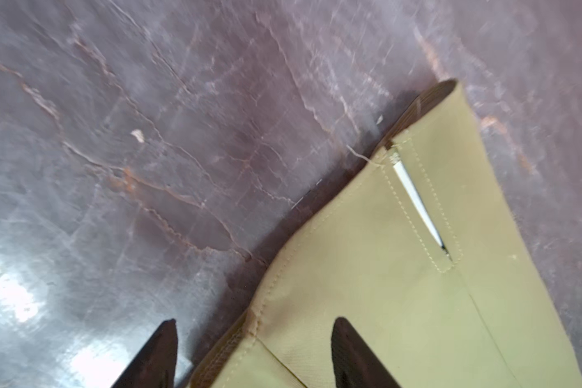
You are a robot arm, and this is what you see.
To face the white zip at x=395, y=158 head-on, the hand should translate 3.2 inches to the right and 1.0 inches up.
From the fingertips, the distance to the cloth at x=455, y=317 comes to 6.8 inches.
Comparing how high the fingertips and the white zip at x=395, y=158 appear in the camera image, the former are lower.
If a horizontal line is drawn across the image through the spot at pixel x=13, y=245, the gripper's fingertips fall below it.
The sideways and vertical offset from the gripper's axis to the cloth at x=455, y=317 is 5.4 inches to the right and 3.1 inches down.
